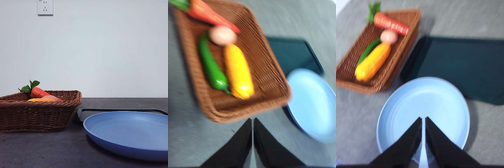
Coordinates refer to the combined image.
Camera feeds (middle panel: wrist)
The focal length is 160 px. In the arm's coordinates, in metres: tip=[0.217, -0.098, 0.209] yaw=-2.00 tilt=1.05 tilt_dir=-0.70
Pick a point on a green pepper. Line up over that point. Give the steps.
Green pepper: at (211, 66)
Going straight down, the gripper lands at: (206, 164)
Offset right in the picture ≈ -0.026 m, ignoring height (the point only appears right of the landing spot because of the viewpoint)
Offset up in the picture ≈ 0.163 m
Picture right, in the arm's axes = (cos(yaw), sin(yaw)) = (cos(-2.00), sin(-2.00)) = (-0.416, -0.909)
Picture up, in the arm's axes = (-sin(yaw), cos(yaw)) = (0.909, -0.416)
Move = offset right × picture right + offset up × picture up = -0.026 × (-0.416, -0.909) + 0.163 × (0.909, -0.416) = (0.159, -0.044) m
New position = tip + move = (0.217, -0.098) + (0.159, -0.044) = (0.376, -0.142) m
Length of the move = √(0.159² + (-0.044)²) = 0.165 m
Lined up before the move (within 0.02 m)? 0.165 ≥ 0.02, so no
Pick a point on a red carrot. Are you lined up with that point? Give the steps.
Red carrot: at (209, 13)
Going straight down, the gripper lands at: (206, 164)
Offset right in the picture ≈ -0.054 m
Offset up in the picture ≈ 0.284 m
Picture right, in the arm's axes = (cos(yaw), sin(yaw)) = (cos(-2.00), sin(-2.00)) = (-0.416, -0.909)
Picture up, in the arm's axes = (-sin(yaw), cos(yaw)) = (0.909, -0.416)
Move = offset right × picture right + offset up × picture up = -0.054 × (-0.416, -0.909) + 0.284 × (0.909, -0.416) = (0.281, -0.069) m
New position = tip + move = (0.217, -0.098) + (0.281, -0.069) = (0.498, -0.167) m
Length of the move = √(0.281² + (-0.069)²) = 0.289 m
Lined up (within 0.02 m)? 0.289 ≥ 0.02, so no
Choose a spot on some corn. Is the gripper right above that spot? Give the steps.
Corn: at (238, 70)
Going straight down, the gripper lands at: (206, 164)
Offset right in the picture ≈ 0.025 m
Offset up in the picture ≈ 0.160 m
Picture right, in the arm's axes = (cos(yaw), sin(yaw)) = (cos(-2.00), sin(-2.00)) = (-0.416, -0.909)
Picture up, in the arm's axes = (-sin(yaw), cos(yaw)) = (0.909, -0.416)
Move = offset right × picture right + offset up × picture up = 0.025 × (-0.416, -0.909) + 0.160 × (0.909, -0.416) = (0.135, -0.089) m
New position = tip + move = (0.217, -0.098) + (0.135, -0.089) = (0.352, -0.187) m
Length of the move = √(0.135² + (-0.089)²) = 0.162 m
Lined up (within 0.02 m)? 0.162 ≥ 0.02, so no
